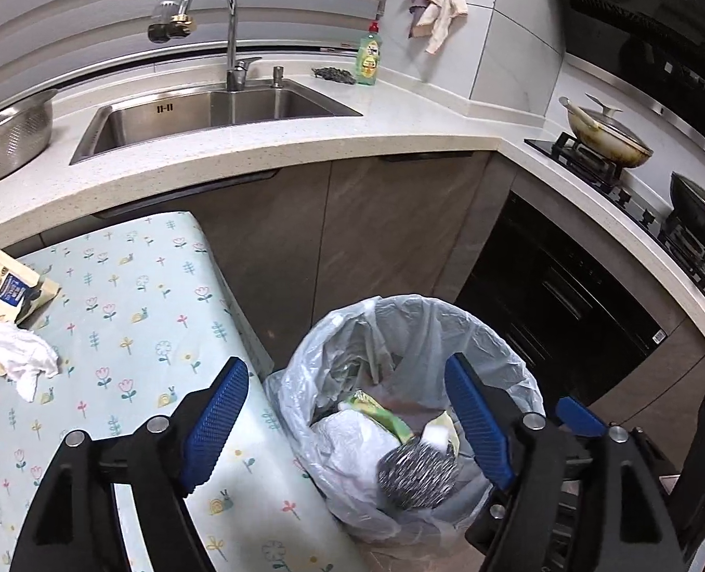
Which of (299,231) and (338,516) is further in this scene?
(299,231)

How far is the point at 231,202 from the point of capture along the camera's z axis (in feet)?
1.542

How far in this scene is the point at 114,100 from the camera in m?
0.584

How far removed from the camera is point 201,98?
69.3 centimetres

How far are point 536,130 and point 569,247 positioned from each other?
60.5cm

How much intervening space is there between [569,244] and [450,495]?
0.688m

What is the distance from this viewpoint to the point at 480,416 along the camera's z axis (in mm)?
85

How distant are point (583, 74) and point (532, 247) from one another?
826 mm

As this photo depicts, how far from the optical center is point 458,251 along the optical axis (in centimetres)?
101.4

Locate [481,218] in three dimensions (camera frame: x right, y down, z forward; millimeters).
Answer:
(388, -198, 894)

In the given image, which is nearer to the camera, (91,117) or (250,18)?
(91,117)

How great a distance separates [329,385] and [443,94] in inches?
34.67

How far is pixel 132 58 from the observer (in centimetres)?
56.8

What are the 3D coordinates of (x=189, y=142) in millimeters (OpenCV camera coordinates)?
(-249, -218, 408)

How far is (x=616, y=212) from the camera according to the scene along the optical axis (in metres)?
0.563

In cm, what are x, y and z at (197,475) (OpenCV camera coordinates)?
(-4.3, 5.4, 7.1)

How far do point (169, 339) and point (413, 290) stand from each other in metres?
0.904

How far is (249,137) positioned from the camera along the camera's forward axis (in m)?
0.440

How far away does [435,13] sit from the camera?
658 millimetres

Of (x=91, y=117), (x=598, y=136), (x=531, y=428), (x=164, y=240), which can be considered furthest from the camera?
(x=598, y=136)

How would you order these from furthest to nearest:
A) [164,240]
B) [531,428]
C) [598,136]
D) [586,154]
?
1. [586,154]
2. [598,136]
3. [164,240]
4. [531,428]

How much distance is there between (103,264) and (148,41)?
0.762 meters

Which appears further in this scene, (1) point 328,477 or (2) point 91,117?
(2) point 91,117
